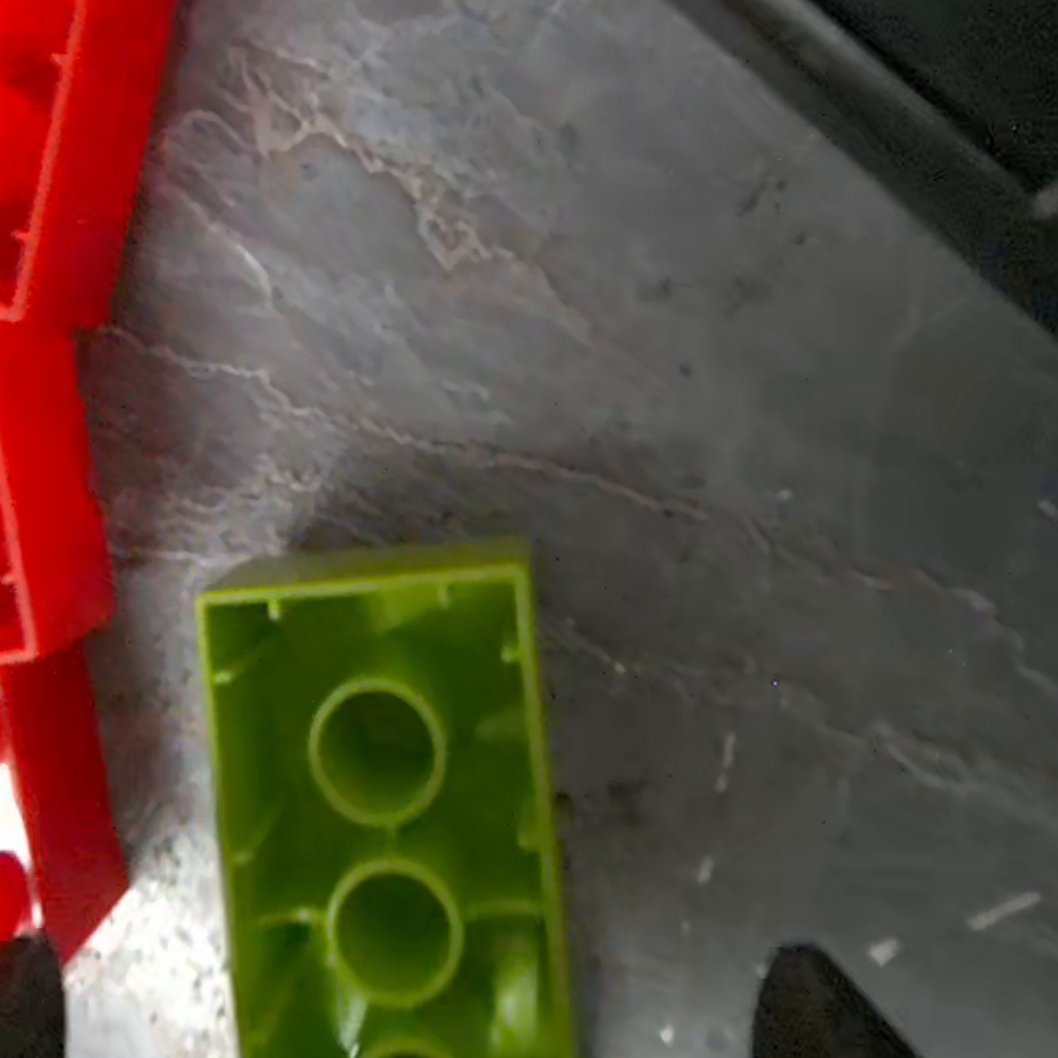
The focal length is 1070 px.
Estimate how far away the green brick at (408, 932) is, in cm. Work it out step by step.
Actual size: about 3.2 cm
Opposite edges: (230, 949), (561, 918)
Size in the image = sqrt((561 - 230)^2 + (949 - 918)^2) = 332 px
Distance from the camera = focal length * actual size / size in the image = 1070 * 3.2 / 332 = 10.3 cm
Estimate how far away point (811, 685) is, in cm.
11.5
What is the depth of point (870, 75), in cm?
8.4
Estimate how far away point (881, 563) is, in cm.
11.4
